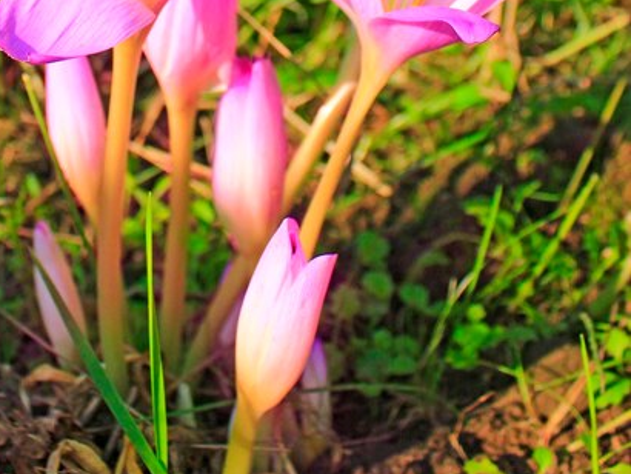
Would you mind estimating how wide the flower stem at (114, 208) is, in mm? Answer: Something like 6 mm.
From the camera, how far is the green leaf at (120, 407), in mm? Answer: Around 452 mm.
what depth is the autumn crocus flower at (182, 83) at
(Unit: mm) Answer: Somewhere near 499 mm.
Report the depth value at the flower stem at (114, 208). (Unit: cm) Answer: I'd estimate 48.9 cm.
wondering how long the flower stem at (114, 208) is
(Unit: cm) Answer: I make the flower stem at (114, 208) about 8.9 cm.
